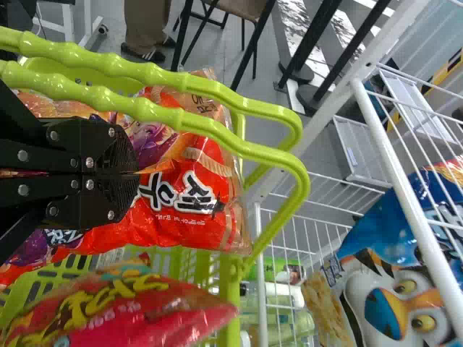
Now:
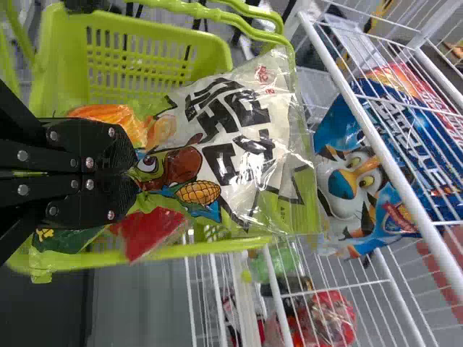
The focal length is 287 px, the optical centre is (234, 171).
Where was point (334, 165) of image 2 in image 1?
[376, 281]
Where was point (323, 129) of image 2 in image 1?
[366, 224]
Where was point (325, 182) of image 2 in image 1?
[360, 302]
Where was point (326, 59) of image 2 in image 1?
[386, 155]
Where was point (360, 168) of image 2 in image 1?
[415, 299]
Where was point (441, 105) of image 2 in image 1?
out of view
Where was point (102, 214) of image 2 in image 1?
on the gripper
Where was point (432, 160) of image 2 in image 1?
out of view
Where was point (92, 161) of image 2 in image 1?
on the gripper
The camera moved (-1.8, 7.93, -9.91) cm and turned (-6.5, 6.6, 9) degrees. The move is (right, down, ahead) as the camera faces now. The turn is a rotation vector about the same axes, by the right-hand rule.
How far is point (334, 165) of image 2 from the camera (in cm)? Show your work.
In image 1: (376, 281)
Lens distortion: small
Corrected for the turn = (376, 281) rotated by (6.5, -6.6, -9) degrees = (345, 222)
Shift in y = 222 - 165 = 57 px
Pixels from centre = 222 - 171 = 51 px
Depth = (focal length · move down - pixels from centre · move ahead) / shift = (287 · 7.93 - 51 · (-9.91)) / 57 = (2275.91 - (-505.41)) / 57 = 2781.32 / 57 = 48.8 cm
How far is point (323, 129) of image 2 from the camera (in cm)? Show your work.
In image 1: (366, 224)
Lens distortion: small
Corrected for the turn = (366, 224) rotated by (6.5, -6.6, -9) degrees = (331, 172)
Shift in y = 172 - 129 = 43 px
Pixels from centre = 172 - 171 = 1 px
Depth = (focal length · move down - pixels from centre · move ahead) / shift = (287 · 7.93 - 1 · (-9.91)) / 43 = (2275.91 - (-9.91)) / 43 = 2285.82 / 43 = 53.2 cm
